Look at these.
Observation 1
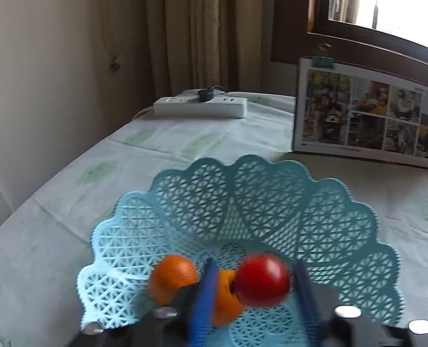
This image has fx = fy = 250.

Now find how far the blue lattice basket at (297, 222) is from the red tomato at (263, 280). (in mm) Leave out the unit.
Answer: 122
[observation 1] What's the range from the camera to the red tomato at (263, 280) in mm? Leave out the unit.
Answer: 98
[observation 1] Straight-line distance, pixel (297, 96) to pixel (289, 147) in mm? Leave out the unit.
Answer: 81
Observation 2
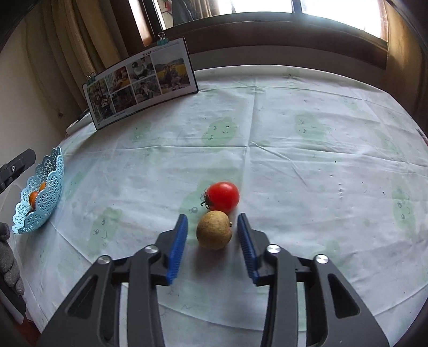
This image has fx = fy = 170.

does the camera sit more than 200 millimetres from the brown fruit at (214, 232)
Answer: no
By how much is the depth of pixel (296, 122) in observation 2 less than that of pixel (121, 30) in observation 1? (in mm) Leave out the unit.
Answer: 458
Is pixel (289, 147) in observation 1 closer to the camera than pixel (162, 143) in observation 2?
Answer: no
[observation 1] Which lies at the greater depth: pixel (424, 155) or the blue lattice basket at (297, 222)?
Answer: pixel (424, 155)
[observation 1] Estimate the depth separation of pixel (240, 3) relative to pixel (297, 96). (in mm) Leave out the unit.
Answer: 275
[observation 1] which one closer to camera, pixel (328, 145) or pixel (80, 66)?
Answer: pixel (328, 145)
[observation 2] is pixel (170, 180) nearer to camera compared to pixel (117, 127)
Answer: yes
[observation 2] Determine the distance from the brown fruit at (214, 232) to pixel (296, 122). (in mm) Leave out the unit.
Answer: 182
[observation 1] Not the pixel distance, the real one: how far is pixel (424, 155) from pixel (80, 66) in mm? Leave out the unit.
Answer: 836
